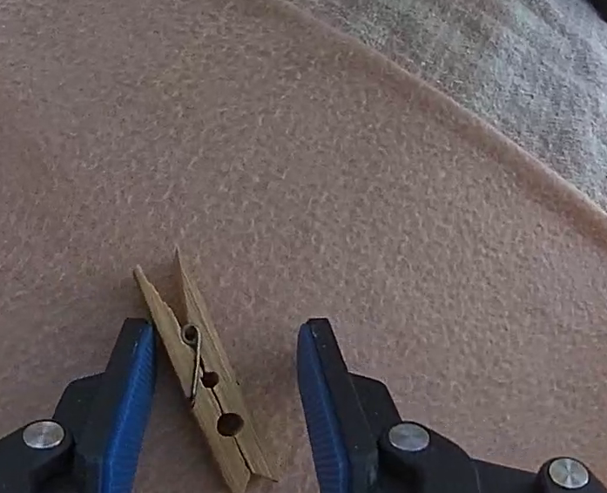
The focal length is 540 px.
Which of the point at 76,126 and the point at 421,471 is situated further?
the point at 76,126

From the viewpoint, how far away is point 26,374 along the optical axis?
0.12m

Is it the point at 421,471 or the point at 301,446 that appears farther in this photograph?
the point at 301,446

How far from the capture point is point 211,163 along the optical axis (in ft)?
0.47

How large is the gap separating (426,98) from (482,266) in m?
0.06

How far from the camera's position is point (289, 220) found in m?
0.14

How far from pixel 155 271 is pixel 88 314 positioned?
0.066 feet

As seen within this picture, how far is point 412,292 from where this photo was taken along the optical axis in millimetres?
145

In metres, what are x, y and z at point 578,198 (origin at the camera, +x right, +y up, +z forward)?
(0.095, 0.014, 0.167)

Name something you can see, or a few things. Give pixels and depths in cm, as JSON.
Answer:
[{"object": "wooden clothespin", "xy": [207, 371], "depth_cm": 12.4}]

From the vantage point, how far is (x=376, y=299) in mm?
142

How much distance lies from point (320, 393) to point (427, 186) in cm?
8.1

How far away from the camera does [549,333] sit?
15.1cm

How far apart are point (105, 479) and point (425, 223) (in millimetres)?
111

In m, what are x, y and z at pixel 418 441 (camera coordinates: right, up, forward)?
(0.019, -0.031, 0.081)

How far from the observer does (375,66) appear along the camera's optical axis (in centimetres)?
16.4

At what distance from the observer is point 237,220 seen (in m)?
0.14

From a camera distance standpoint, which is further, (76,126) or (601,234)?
(601,234)
